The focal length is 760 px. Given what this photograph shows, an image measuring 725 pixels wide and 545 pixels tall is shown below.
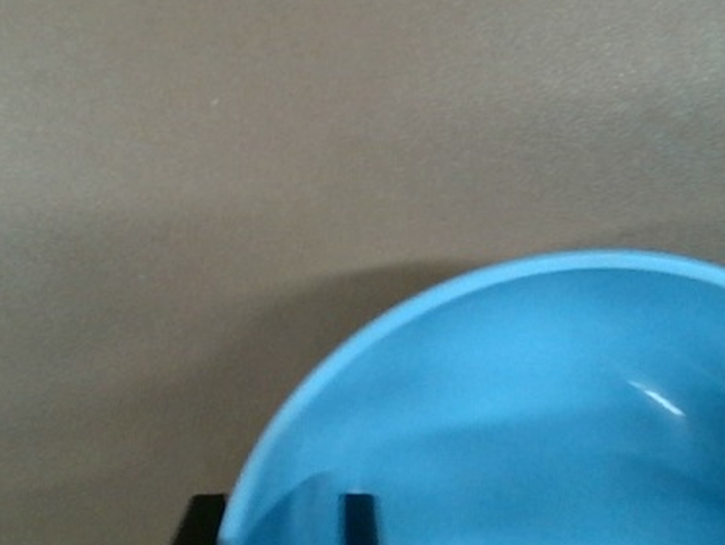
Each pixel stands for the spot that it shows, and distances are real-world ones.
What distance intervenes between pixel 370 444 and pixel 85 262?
0.08 m

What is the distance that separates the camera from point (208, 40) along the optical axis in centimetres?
17.2

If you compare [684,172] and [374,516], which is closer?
[374,516]

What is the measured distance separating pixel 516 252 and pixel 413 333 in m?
0.04

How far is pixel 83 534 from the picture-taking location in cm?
18.8

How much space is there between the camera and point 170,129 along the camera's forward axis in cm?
17.4

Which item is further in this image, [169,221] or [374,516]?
[169,221]

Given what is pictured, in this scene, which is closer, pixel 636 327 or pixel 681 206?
pixel 636 327

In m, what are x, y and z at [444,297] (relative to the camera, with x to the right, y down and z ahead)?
(0.013, 0.004, 0.126)

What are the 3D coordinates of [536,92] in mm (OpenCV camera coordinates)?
(40, -42, 176)

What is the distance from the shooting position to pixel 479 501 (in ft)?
0.57

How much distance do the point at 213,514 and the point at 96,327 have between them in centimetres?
5.7

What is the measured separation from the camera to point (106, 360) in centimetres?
18.1

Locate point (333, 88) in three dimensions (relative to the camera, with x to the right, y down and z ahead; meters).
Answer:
(-0.007, -0.043, 0.174)

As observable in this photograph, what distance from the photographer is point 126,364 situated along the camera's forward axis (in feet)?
0.60

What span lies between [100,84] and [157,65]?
0.046 ft

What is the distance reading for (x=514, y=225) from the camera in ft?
0.59

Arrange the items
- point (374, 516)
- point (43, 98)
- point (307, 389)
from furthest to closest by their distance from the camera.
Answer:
point (43, 98) > point (374, 516) > point (307, 389)

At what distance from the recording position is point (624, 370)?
16.4 cm

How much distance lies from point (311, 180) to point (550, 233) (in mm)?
58

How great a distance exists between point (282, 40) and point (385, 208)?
0.05m

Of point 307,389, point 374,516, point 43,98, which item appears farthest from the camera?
point 43,98

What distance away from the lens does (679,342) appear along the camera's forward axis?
155mm
